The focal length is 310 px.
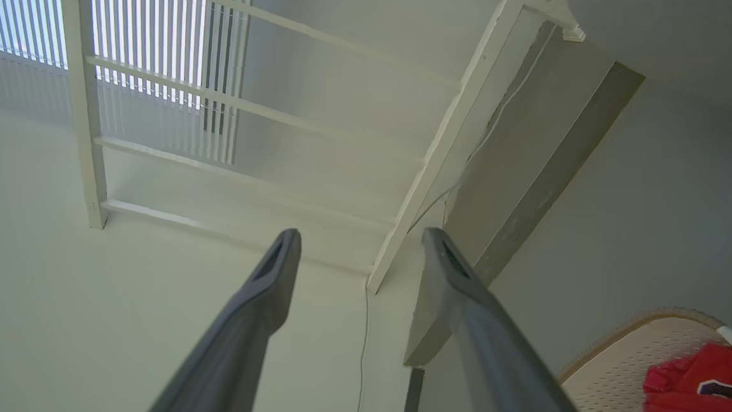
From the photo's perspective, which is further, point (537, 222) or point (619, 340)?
point (537, 222)

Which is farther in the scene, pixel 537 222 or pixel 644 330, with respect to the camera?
pixel 537 222

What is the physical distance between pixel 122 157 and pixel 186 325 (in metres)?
0.54

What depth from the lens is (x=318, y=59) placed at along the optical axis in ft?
2.88

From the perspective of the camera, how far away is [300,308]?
93.1 cm

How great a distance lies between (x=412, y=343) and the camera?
3.197ft

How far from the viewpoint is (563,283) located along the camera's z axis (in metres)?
0.60

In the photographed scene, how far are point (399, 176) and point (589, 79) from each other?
0.57 metres

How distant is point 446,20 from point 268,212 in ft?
2.44

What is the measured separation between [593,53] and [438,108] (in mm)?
421

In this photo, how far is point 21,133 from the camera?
875 millimetres

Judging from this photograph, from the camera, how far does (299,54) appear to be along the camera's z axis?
0.87 meters

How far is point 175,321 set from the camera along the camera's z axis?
0.86 metres

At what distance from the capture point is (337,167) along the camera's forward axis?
40.62 inches

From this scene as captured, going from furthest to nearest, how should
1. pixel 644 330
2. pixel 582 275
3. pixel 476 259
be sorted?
pixel 476 259, pixel 582 275, pixel 644 330

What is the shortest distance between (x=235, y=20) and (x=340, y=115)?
1.233 feet

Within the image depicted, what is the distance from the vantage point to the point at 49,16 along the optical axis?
2.634 ft

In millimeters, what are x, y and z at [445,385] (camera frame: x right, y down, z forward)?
(225, 508, 873)

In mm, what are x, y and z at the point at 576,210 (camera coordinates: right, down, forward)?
(410, 9, 619)

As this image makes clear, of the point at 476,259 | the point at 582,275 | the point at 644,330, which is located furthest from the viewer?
the point at 476,259

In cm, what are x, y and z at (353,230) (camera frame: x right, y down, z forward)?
(-4.0, 8.3, 103.1)

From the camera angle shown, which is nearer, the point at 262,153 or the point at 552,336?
the point at 552,336

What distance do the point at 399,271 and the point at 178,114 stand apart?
33.87 inches
